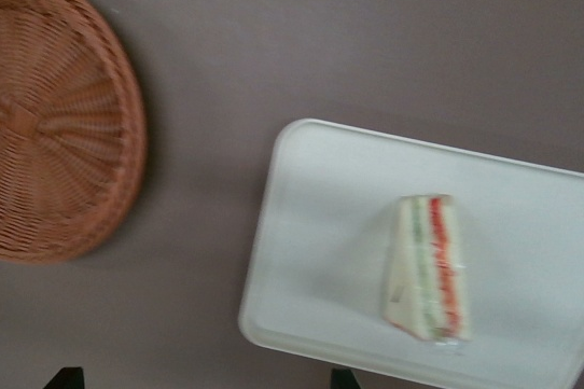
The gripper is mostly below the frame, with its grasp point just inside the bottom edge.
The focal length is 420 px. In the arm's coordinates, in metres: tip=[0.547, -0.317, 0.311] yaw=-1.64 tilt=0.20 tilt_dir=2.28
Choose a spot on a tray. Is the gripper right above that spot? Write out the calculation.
Tray: at (338, 179)
Going straight down, the gripper lands at: (268, 204)
Gap right in the image ≈ 0.072 m
Gap up in the image ≈ 0.028 m
Image right, in the arm's axes = (cos(yaw), sin(yaw)) = (cos(-1.64), sin(-1.64)) = (-0.069, -0.998)
Image up, in the arm's axes = (-sin(yaw), cos(yaw)) = (0.998, -0.069)
Move = gap right × image right + gap up × image up = 0.072 × (-0.069, -0.998) + 0.028 × (0.998, -0.069) = (0.023, -0.074) m
New position = tip + move = (0.547, -0.317) + (0.023, -0.074) = (0.570, -0.391) m
Length of the move = √(0.023² + (-0.074)²) = 0.077 m
Lined up (within 0.02 m)? 0.077 ≥ 0.02, so no
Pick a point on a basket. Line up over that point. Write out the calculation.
Basket: at (19, 123)
Going straight down, the gripper lands at: (268, 204)
Gap right in the image ≈ -0.267 m
Gap up in the image ≈ 0.086 m
Image right, in the arm's axes = (cos(yaw), sin(yaw)) = (cos(-1.64), sin(-1.64)) = (-0.069, -0.998)
Image up, in the arm's axes = (-sin(yaw), cos(yaw)) = (0.998, -0.069)
Move = gap right × image right + gap up × image up = -0.267 × (-0.069, -0.998) + 0.086 × (0.998, -0.069) = (0.104, 0.261) m
New position = tip + move = (0.547, -0.317) + (0.104, 0.261) = (0.651, -0.056) m
Length of the move = √(0.104² + 0.261²) = 0.281 m
Lined up already (within 0.02 m)? 0.281 ≥ 0.02, so no
